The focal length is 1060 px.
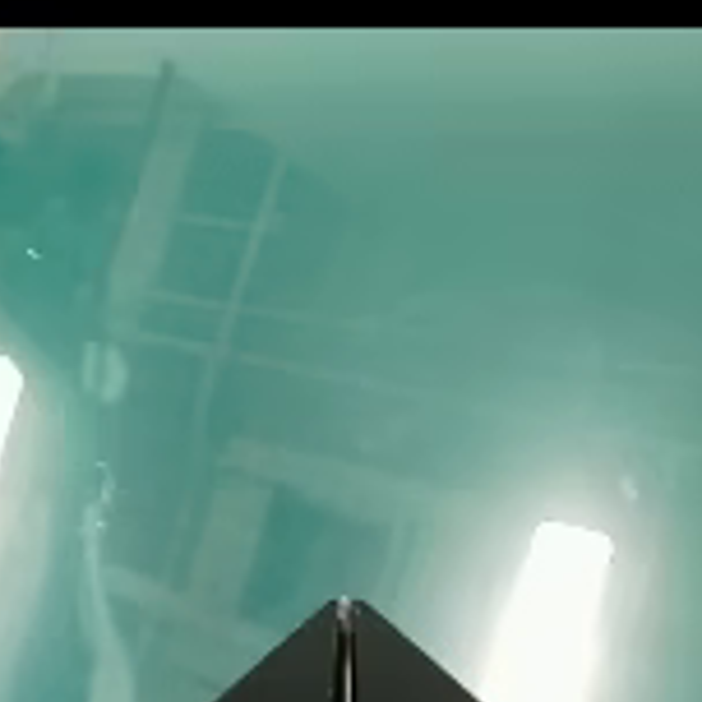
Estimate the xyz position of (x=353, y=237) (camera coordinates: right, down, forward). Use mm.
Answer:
(1, -49, 473)

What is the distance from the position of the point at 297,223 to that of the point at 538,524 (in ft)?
0.596

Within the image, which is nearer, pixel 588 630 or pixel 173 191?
pixel 588 630

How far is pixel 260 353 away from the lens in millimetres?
479

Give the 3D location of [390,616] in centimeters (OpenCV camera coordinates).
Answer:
(1.6, 10.5, 41.1)

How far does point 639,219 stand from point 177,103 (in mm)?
251

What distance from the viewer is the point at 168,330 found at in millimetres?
510

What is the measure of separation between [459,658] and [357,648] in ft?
0.869

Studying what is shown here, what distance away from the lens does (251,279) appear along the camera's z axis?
19.47 inches

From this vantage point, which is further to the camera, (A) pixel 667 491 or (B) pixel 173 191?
(B) pixel 173 191

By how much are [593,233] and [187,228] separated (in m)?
0.202

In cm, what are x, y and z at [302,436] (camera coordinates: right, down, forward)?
(-2.1, 3.7, 45.5)

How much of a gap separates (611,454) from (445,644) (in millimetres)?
94

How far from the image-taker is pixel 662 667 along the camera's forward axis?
0.358 m

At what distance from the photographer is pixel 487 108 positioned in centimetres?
45.9

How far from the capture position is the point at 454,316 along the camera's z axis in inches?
17.23

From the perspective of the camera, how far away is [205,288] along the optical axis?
1.661 ft

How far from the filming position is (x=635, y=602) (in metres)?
0.369

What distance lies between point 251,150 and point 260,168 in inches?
0.47

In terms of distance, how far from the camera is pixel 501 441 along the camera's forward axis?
412mm
